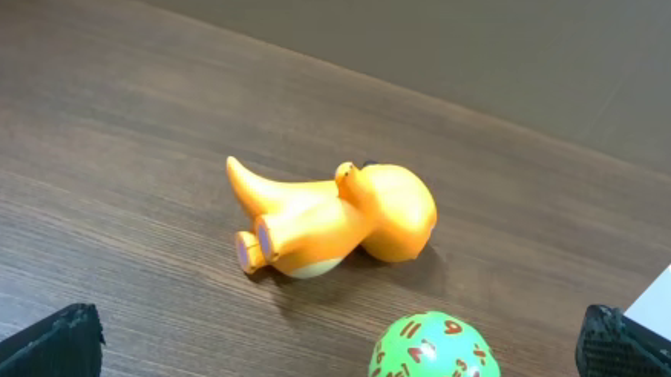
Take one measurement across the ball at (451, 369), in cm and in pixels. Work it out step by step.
Actual span ≈ 6.4 cm
Edge pixels: (368, 369), (500, 369)
Span in pixels = 500 − 368 = 132 px
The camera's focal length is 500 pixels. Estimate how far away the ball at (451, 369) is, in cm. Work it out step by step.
Depth = focal length × actual span / span in pixels = 500 × 6.4 / 132 = 24.2 cm
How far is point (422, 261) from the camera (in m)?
0.376
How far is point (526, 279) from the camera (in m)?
0.392
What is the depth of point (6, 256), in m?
0.278
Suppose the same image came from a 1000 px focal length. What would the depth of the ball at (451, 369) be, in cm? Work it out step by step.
Depth = focal length × actual span / span in pixels = 1000 × 6.4 / 132 = 48.5 cm
